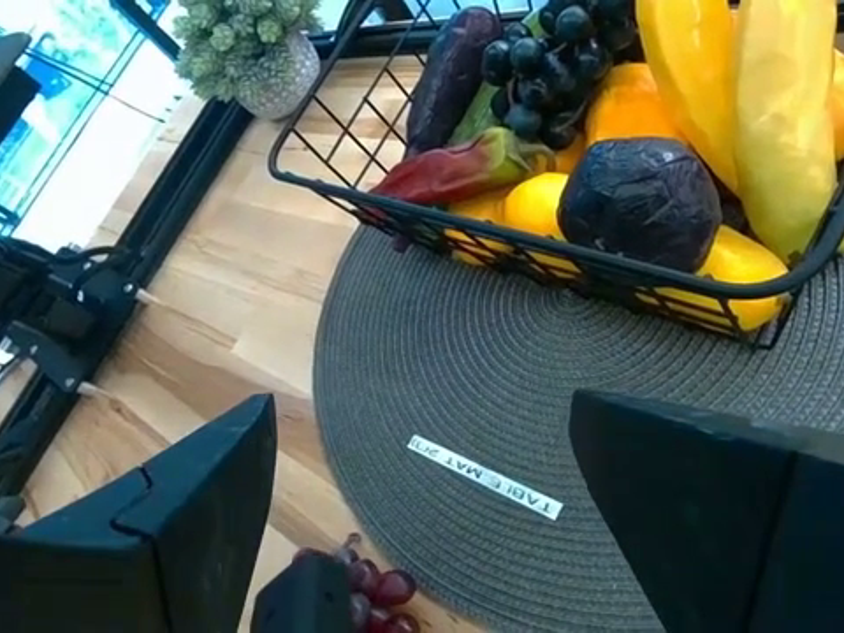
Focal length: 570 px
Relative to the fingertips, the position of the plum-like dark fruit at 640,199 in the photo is higher.
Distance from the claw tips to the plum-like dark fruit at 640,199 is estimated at 6.1 in.
